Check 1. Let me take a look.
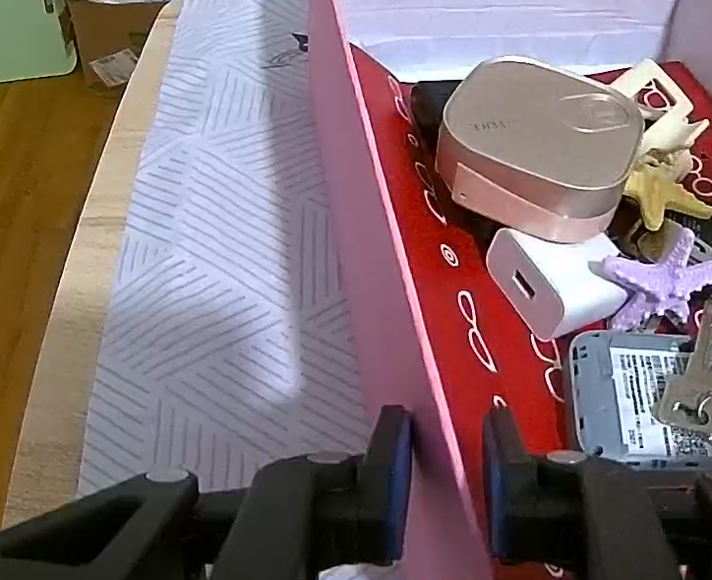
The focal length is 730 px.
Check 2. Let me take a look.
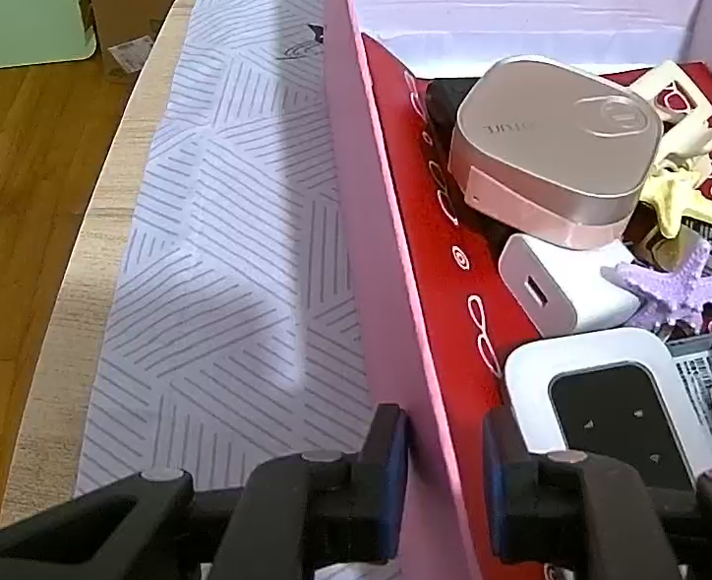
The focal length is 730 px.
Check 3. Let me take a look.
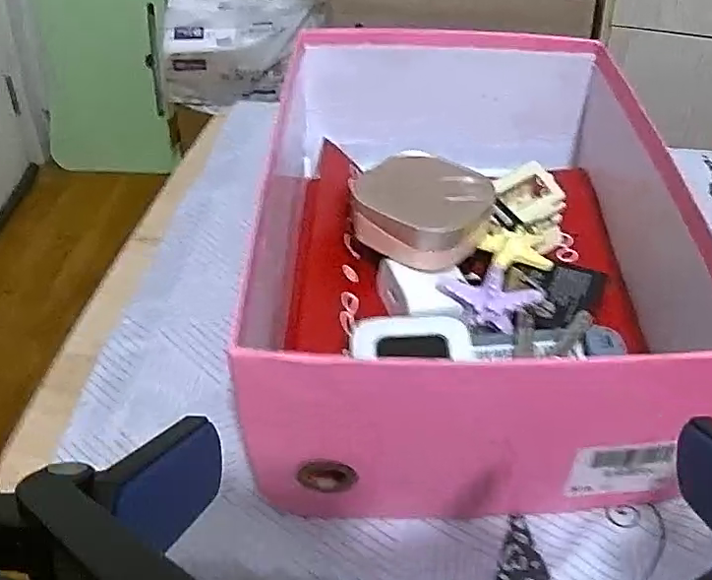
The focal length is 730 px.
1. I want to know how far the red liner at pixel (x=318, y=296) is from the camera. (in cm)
38.4 centimeters
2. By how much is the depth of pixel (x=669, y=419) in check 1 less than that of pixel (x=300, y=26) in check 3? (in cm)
115.7 centimeters
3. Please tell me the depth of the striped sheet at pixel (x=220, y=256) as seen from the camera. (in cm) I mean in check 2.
29.1 centimeters
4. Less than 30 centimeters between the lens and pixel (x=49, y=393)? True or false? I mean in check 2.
True
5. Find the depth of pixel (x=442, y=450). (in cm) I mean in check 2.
12.4 centimeters
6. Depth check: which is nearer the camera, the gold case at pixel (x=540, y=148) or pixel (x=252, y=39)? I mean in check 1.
The gold case at pixel (x=540, y=148)
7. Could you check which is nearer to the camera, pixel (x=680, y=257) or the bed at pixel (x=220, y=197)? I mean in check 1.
Pixel (x=680, y=257)
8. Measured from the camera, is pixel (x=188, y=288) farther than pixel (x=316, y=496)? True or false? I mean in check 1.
True
